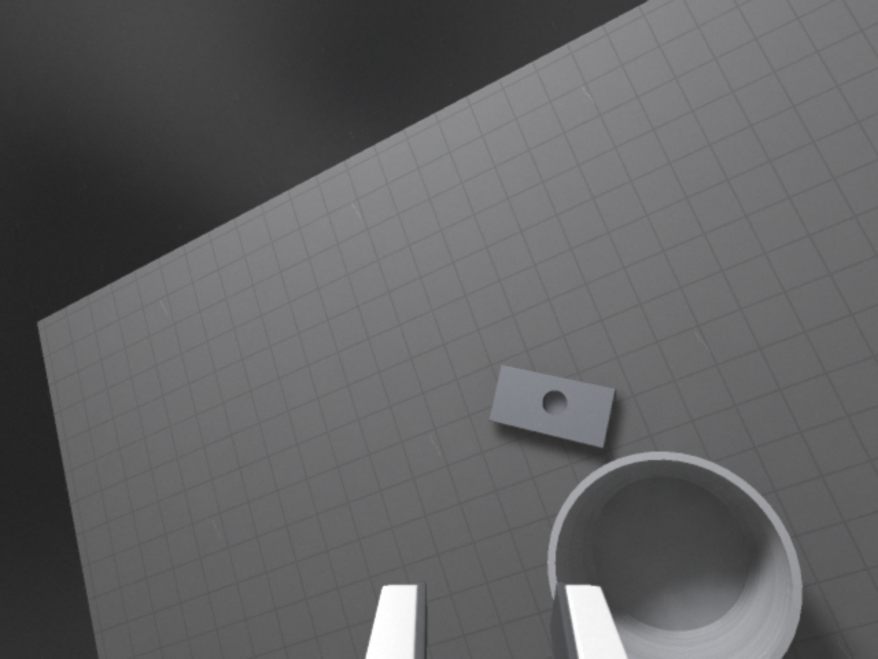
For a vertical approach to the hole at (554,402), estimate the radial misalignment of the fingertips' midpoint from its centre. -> approximately 3 in
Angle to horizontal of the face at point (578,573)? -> approximately 78°
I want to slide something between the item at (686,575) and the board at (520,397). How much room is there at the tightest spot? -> approximately 1 in
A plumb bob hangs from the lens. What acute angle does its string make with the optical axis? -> approximately 21°
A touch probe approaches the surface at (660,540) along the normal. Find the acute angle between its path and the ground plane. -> approximately 90°
